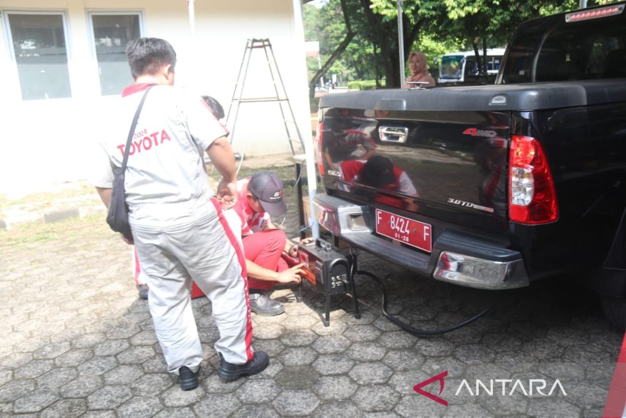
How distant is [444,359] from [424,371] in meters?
0.18

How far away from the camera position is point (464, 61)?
22578 millimetres

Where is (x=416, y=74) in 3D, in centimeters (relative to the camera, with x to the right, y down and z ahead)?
(130, -168, 688)

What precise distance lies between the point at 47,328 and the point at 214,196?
1.77 m

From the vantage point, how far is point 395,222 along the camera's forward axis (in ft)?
10.8

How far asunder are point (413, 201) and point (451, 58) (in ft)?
72.5

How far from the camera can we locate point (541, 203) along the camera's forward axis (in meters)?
2.54

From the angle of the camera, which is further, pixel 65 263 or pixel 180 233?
pixel 65 263

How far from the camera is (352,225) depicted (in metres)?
3.58

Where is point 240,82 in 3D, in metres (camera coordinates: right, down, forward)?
(-1.28, -2.21, 9.62)

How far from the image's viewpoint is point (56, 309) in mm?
4098

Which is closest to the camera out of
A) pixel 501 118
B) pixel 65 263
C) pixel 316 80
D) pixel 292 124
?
pixel 501 118

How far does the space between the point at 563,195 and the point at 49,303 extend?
367 centimetres

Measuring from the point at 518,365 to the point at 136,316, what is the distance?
2.56 metres

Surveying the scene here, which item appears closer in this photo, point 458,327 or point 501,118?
point 501,118

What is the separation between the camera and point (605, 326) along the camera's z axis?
10.9 ft

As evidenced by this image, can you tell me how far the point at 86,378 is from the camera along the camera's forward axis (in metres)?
3.12

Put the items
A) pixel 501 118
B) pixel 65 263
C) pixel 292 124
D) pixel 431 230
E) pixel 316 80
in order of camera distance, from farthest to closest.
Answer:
pixel 292 124 > pixel 316 80 > pixel 65 263 > pixel 431 230 > pixel 501 118

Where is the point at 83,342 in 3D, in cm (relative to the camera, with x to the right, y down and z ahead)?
(-149, 87, 356)

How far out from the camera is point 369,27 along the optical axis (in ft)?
45.9

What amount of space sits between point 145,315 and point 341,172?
5.69 ft

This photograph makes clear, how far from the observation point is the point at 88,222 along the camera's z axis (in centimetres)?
658
